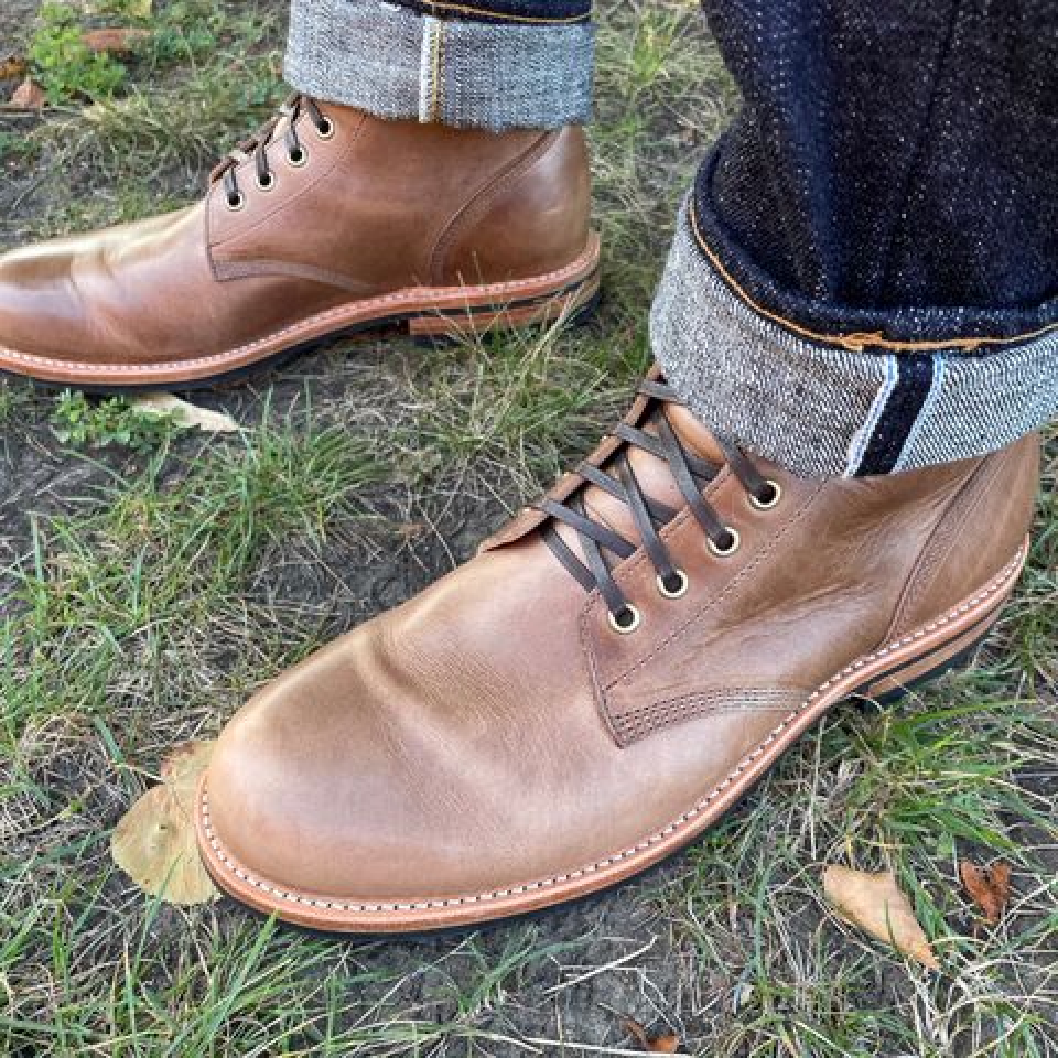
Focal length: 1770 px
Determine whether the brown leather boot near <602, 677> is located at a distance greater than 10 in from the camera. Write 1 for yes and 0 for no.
1
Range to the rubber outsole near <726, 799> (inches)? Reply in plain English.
Roughly 20.6 in from the viewpoint.
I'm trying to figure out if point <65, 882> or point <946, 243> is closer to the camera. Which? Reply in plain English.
Point <946, 243>, by the look of it.
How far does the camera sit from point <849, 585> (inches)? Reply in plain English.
About 20.4 in.
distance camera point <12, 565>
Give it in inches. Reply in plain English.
I'd say 24.4 in.
